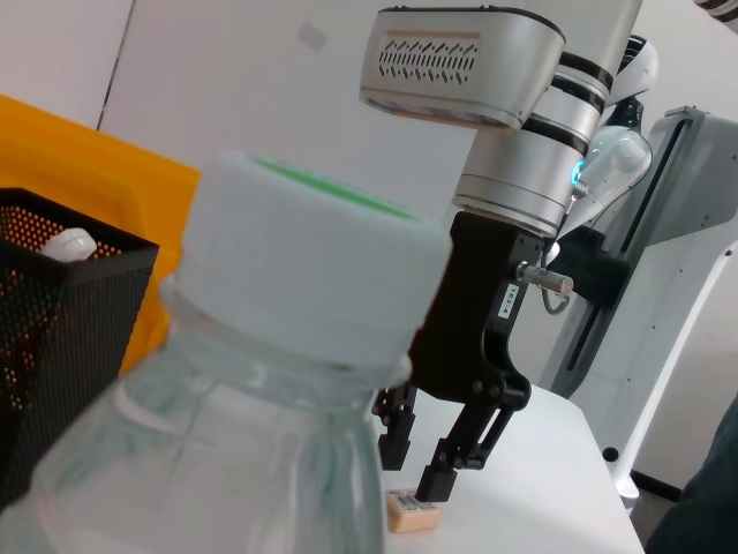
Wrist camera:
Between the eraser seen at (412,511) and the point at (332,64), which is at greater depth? The point at (332,64)
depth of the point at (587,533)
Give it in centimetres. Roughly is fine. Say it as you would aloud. Forty-four centimetres
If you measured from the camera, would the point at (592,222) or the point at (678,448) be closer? The point at (592,222)
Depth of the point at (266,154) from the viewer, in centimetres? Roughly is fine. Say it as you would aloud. Eighty-one centimetres
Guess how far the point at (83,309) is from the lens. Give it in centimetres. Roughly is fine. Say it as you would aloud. Twenty-seven centimetres
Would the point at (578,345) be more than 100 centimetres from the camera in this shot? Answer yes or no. Yes
